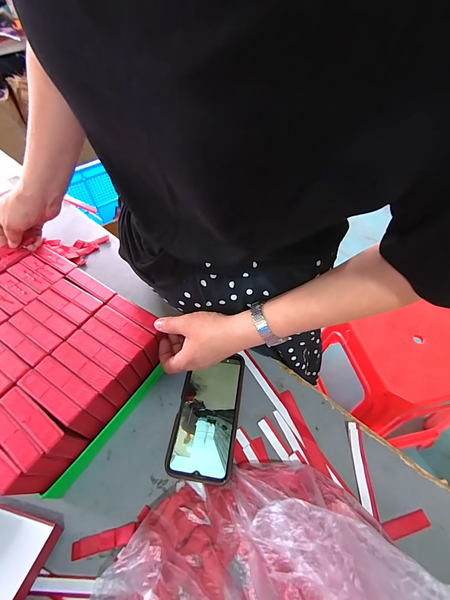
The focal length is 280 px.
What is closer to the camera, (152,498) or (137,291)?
(152,498)

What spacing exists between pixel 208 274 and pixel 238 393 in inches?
7.18

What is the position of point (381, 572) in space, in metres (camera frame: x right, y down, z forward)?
(0.109, 0.190, 0.196)

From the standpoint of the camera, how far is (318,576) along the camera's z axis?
216 mm

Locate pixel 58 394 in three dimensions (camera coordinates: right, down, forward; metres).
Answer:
(-0.184, 0.105, 0.311)

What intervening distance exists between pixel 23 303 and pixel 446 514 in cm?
58.4

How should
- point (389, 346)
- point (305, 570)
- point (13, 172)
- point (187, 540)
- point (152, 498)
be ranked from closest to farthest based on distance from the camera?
1. point (305, 570)
2. point (187, 540)
3. point (152, 498)
4. point (389, 346)
5. point (13, 172)

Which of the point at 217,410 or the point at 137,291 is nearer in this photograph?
the point at 217,410

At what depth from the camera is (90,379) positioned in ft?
1.053

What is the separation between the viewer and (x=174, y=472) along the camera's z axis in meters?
0.332

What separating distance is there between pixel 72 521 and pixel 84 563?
0.043 meters

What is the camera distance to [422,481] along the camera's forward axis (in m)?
0.334

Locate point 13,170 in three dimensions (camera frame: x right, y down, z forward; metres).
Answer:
(-0.633, -0.389, 0.839)

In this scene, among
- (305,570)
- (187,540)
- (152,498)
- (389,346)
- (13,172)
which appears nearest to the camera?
(305,570)

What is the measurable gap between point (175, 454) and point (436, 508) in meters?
0.305

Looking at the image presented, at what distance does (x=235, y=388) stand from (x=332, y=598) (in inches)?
8.86

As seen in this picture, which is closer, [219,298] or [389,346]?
[219,298]

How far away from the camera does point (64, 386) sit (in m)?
0.317

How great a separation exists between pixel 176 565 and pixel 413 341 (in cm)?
71.7

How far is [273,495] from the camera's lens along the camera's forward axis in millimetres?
287

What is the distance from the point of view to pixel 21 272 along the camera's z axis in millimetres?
431

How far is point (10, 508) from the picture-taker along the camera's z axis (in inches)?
12.72

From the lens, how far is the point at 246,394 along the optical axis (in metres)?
0.395
